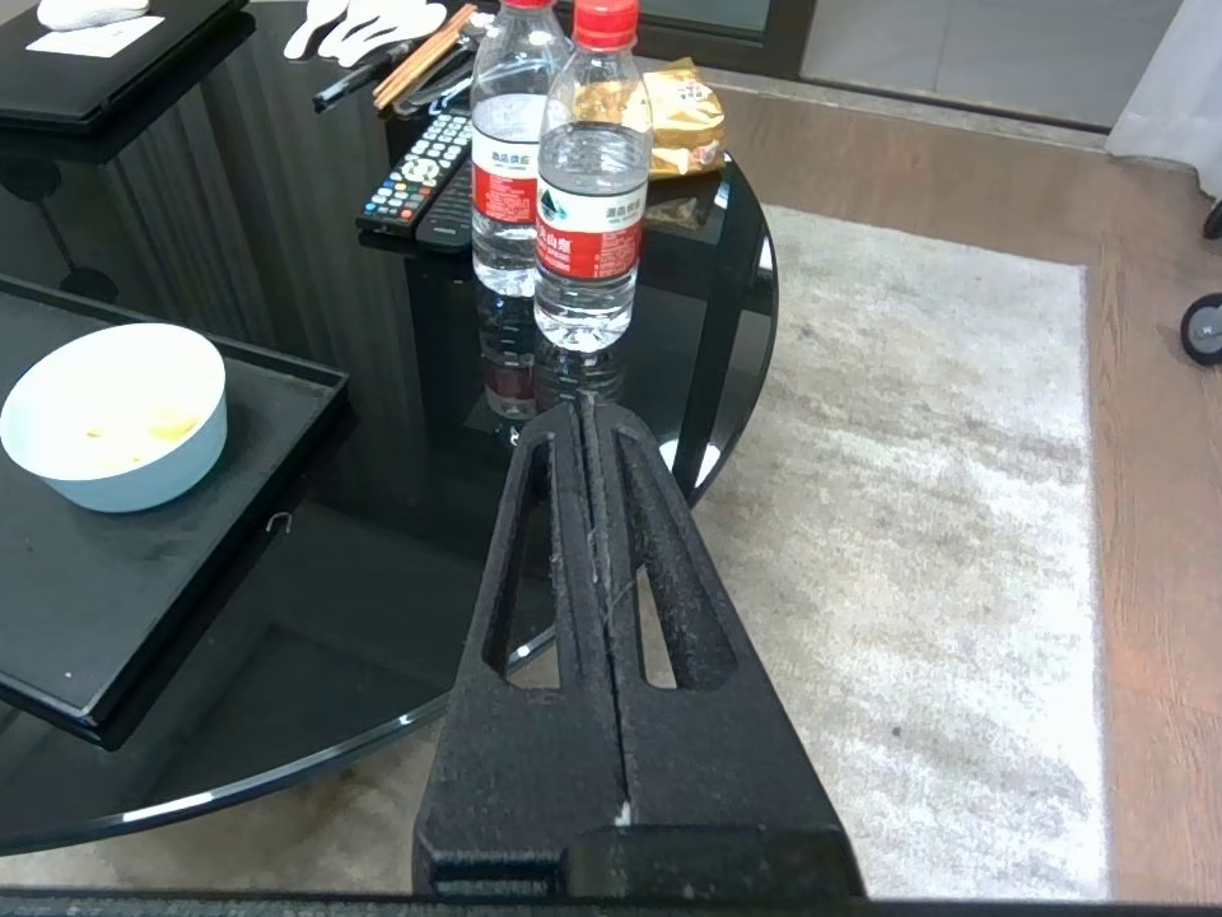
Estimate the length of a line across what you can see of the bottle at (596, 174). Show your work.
True size ≈ 6.1 cm
Edge pixels: (539, 172), (647, 177)
Size in the image = √((647 - 539)² + (177 - 172)²) = 108 px
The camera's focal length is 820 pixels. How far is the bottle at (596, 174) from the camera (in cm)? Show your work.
Depth = focal length · true size / size in the image = 820 · 6.1 / 108 = 46.3 cm
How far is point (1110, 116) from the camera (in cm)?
171.3
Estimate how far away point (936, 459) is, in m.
1.093
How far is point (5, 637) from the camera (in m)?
0.398
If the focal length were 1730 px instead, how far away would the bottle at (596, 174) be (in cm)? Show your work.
Depth = focal length · true size / size in the image = 1730 · 6.1 / 108 = 97.7 cm
